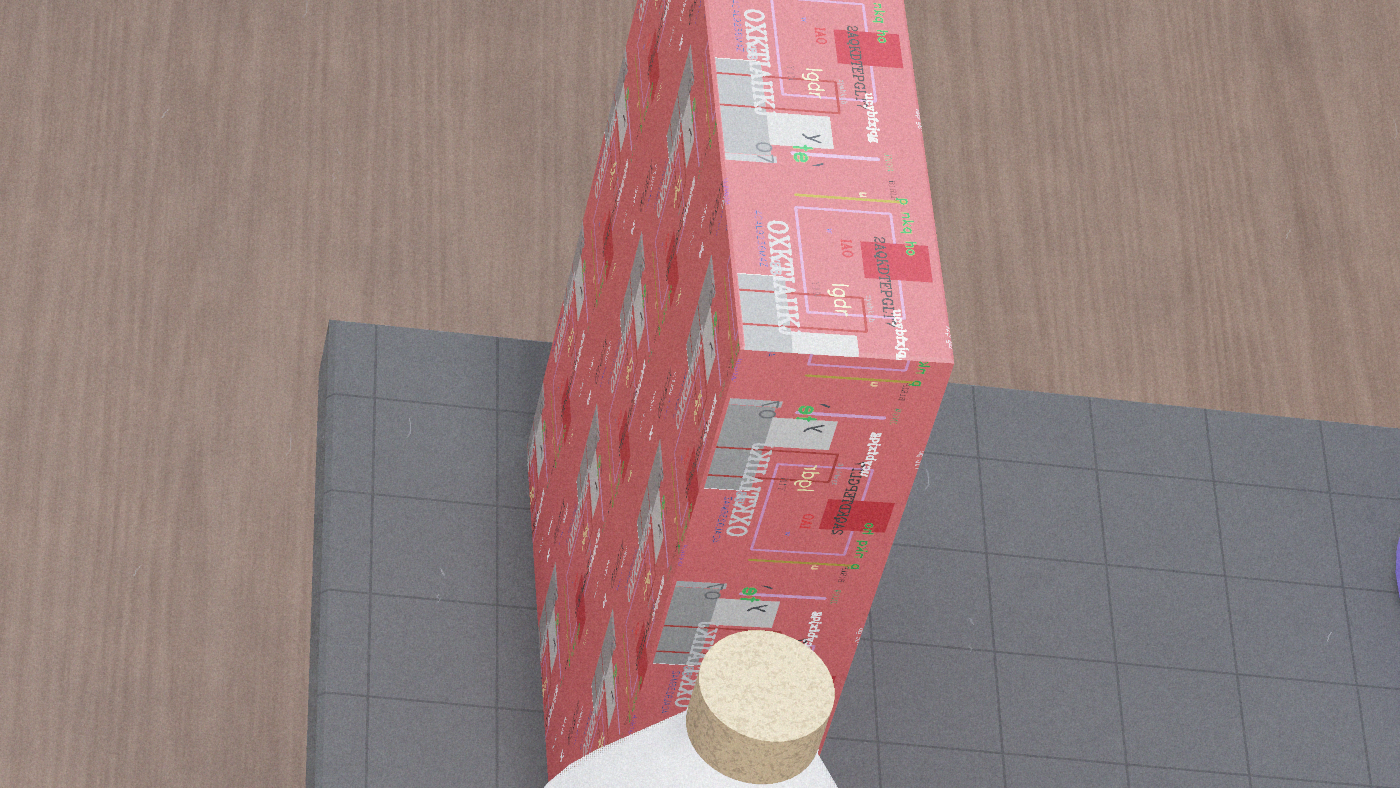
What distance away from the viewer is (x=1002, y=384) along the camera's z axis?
9.234ft

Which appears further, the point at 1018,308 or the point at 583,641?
the point at 1018,308

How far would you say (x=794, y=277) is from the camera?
1.196m

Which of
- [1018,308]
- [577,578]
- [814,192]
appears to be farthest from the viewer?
[1018,308]

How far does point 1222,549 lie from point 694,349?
13.31 inches

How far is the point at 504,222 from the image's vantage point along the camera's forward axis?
9.267ft

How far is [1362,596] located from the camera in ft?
5.002

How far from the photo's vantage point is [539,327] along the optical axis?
2778 mm

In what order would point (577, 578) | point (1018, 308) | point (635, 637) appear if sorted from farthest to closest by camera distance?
point (1018, 308) > point (577, 578) > point (635, 637)

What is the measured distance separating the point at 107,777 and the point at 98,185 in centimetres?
41.2

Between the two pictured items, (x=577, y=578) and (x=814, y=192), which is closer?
(x=814, y=192)

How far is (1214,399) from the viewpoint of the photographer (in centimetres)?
283.8

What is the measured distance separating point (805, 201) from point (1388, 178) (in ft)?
5.951

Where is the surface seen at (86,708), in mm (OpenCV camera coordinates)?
(-319, 164, 2549)

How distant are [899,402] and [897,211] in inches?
2.00

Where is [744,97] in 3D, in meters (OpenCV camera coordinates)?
(0.011, -0.075, 1.233)

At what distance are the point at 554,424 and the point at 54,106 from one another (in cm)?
141.8

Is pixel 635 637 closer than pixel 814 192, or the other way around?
pixel 814 192

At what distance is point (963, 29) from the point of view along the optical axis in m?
2.998

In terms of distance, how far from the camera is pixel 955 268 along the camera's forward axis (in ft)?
9.406

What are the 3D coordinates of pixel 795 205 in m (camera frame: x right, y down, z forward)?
(0.024, -0.047, 1.212)

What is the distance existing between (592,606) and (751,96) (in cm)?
19.2

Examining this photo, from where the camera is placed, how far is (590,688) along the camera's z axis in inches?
53.50
